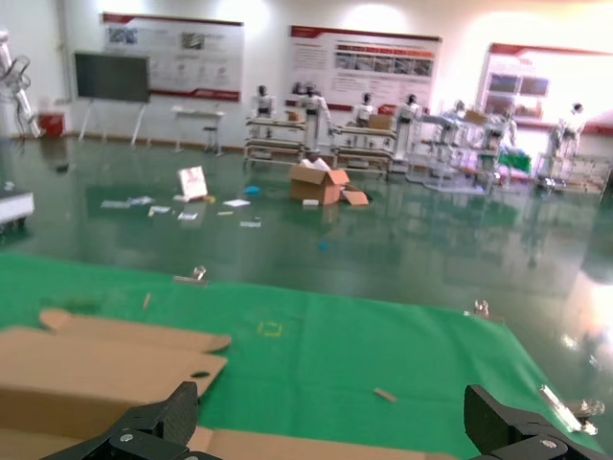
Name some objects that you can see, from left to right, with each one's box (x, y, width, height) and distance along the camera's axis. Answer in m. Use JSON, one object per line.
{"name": "flattened cardboard box", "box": [0, 328, 227, 111], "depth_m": 0.410}
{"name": "open cardboard box", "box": [0, 310, 451, 150], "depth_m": 0.406}
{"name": "red box", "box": [37, 112, 27, 26], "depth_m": 6.190}
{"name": "small cardboard scrap", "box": [39, 309, 193, 44], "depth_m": 0.595}
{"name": "wall poster", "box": [102, 12, 142, 89], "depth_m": 5.778}
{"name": "white table", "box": [171, 105, 54, 51], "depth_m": 6.071}
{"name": "small cardboard scrap", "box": [178, 166, 30, 34], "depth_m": 4.152}
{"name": "white humanoid robot", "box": [252, 85, 24, 53], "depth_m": 5.760}
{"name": "wall poster", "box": [286, 26, 156, 84], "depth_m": 5.448}
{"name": "flattened cardboard box", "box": [289, 165, 61, 40], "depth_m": 4.310}
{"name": "white humanoid robot", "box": [298, 85, 34, 66], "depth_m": 5.518}
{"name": "white humanoid robot", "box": [352, 93, 25, 34], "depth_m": 5.548}
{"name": "white humanoid robot", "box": [393, 94, 29, 66], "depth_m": 5.450}
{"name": "wall poster", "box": [477, 43, 136, 90], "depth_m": 4.988}
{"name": "white humanoid robot", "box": [538, 104, 48, 73], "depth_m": 5.117}

